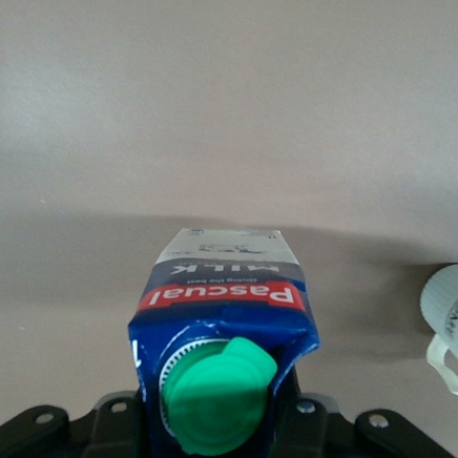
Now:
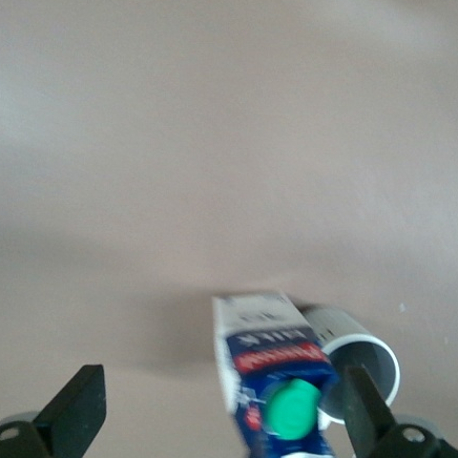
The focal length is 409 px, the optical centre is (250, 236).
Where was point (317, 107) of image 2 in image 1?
[435, 49]
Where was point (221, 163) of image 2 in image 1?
[334, 128]
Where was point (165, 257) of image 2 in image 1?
[286, 235]
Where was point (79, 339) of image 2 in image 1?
hidden
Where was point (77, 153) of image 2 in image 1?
[185, 139]
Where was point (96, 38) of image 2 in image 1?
[189, 12]
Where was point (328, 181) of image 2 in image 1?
[452, 130]
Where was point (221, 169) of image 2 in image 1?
[335, 134]
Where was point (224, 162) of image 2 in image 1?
[337, 126]
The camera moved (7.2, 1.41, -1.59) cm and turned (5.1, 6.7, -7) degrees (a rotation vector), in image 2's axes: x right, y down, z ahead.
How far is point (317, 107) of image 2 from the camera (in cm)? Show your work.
In image 1: (435, 49)
Lens distortion: small
Corrected for the turn = (435, 49) rotated by (-5.1, -6.7, 7) degrees = (393, 118)
Shift in x = 393 - 317 = 76 px
Pixels from centre = 393 - 250 = 143 px
Depth = (focal length × move right - pixels from centre × move ahead) / shift = (409 × 7.2 - 143 × (-1.59)) / 76 = (2944.8 - (-227.37)) / 76 = 3172.17 / 76 = 41.7 cm
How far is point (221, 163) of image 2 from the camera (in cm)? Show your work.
In image 1: (334, 128)
Lens distortion: small
Corrected for the turn = (334, 128) rotated by (-5.1, -6.7, 7) degrees = (294, 175)
Shift in x = 294 - 221 = 73 px
Pixels from centre = 294 - 250 = 44 px
Depth = (focal length × move right - pixels from centre × move ahead) / shift = (409 × 7.2 - 44 × (-1.59)) / 73 = (2944.8 - (-69.96)) / 73 = 3014.76 / 73 = 41.3 cm
